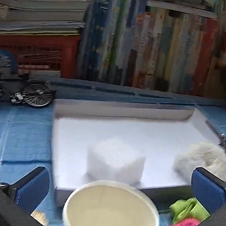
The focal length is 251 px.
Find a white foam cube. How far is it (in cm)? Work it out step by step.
Position in the image: (115, 161)
Opposite edges: (87, 157), (144, 166)
Size in pixels = √((144 - 87)² + (166 - 157)²) = 58 px
Real size ≈ 7.6 cm
Distance from the camera = focal length · real size / size in pixels = 251 · 7.6 / 58 = 32.9 cm
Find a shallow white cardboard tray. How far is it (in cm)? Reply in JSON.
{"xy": [124, 110], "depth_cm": 49.1}
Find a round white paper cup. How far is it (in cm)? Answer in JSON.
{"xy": [110, 213], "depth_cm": 21.3}
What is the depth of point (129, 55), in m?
0.625
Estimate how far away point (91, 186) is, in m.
0.209
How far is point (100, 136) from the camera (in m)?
0.426
